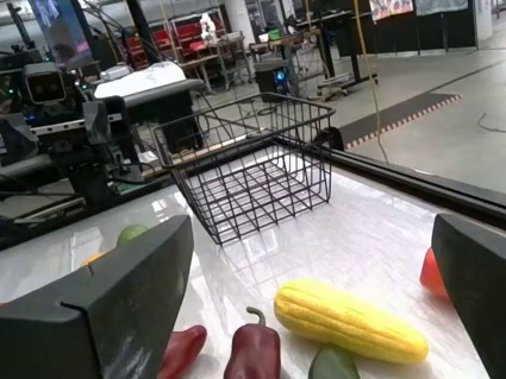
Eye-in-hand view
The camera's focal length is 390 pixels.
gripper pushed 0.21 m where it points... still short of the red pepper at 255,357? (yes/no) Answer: no
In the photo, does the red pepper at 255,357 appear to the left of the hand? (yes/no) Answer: yes
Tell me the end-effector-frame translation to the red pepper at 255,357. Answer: left 0.025 m, down 0.150 m, forward 0.099 m
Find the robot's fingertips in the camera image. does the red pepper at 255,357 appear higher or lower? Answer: lower
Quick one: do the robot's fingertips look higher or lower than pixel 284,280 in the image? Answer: higher
